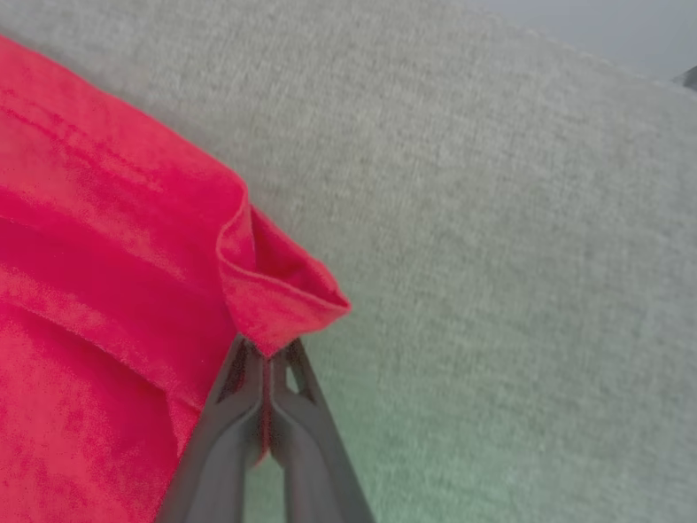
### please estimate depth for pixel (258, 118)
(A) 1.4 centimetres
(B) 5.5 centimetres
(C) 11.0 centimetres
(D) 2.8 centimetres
C

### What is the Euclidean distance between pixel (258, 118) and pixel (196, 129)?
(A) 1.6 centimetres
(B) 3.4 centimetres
A

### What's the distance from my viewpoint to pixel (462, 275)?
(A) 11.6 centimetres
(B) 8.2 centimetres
A

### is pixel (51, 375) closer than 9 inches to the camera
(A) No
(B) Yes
B

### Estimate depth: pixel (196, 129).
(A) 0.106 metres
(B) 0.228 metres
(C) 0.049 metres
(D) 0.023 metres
A

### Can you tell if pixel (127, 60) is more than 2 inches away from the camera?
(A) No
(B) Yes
B

